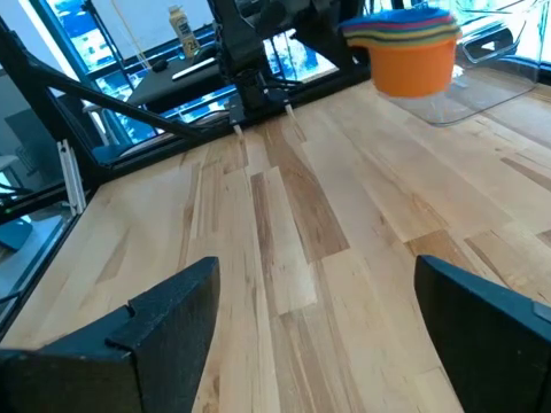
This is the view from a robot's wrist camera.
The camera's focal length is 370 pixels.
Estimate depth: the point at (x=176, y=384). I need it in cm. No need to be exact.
approx. 8 centimetres
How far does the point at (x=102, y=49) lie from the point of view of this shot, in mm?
approx. 3477 millimetres
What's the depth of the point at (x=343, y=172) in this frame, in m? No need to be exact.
approx. 0.47 metres
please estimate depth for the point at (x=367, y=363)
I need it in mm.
approx. 250 millimetres
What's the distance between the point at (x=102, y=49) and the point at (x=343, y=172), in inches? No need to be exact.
approx. 147 inches
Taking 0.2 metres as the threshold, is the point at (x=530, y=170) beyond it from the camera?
yes
